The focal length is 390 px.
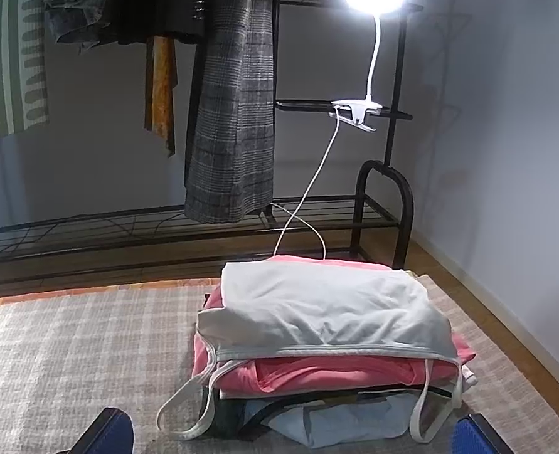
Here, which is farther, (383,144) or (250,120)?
(383,144)

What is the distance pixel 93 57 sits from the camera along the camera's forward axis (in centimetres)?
115.8

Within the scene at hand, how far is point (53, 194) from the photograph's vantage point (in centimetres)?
131.9

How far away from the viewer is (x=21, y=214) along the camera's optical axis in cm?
130.4

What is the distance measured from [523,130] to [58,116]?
4.923ft

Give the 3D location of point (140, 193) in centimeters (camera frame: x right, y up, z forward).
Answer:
(-52.8, 14.2, 141.8)

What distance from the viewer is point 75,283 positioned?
103.9 cm

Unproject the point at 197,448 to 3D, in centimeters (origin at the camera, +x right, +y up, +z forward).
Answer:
(-7.4, -19.1, 29.3)

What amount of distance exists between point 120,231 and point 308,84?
32.89 inches

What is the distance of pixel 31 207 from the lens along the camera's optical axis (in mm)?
1309

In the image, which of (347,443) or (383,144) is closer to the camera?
(347,443)

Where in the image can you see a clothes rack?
[407,214]

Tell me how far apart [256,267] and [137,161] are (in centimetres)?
110.5

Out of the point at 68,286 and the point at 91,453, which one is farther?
the point at 68,286

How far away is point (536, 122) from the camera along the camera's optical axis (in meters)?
0.848

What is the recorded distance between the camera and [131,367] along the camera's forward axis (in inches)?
15.07

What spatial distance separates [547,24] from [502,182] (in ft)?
1.649

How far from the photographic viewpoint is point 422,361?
329 mm
